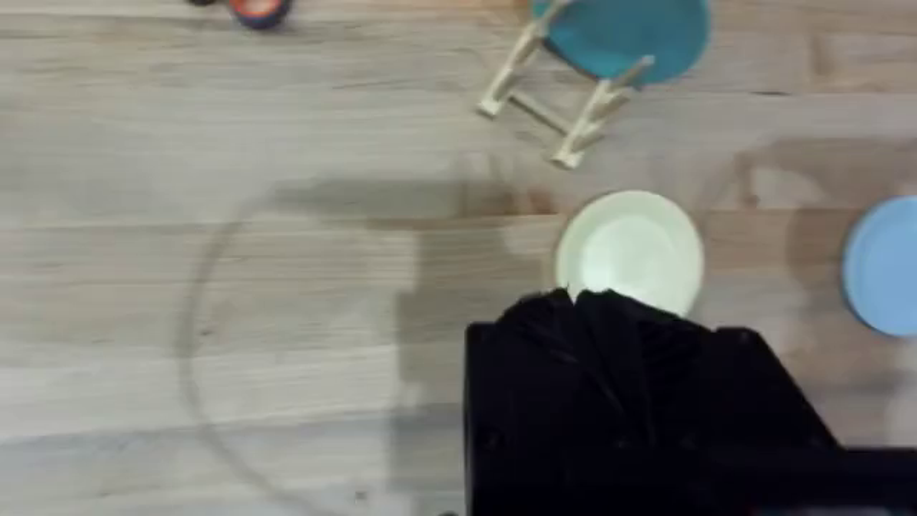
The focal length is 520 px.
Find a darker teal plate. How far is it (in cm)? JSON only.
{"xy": [628, 33], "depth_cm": 33.2}
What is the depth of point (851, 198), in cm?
42.0
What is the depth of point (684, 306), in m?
0.402
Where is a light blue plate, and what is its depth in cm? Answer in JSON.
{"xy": [886, 268], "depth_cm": 42.2}
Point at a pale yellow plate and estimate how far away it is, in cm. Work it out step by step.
Position in the image: (629, 254)
Endpoints: (560, 237), (704, 260)
Span in pixels = √((704 − 560)² + (260 − 237)²) = 146 px
Actual span ≈ 11.4 cm
Depth = focal length × actual span ÷ span in pixels = 520 × 11.4 ÷ 146 = 40.6 cm
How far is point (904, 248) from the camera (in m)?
0.423
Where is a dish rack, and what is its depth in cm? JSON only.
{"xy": [585, 132], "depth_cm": 37.7}
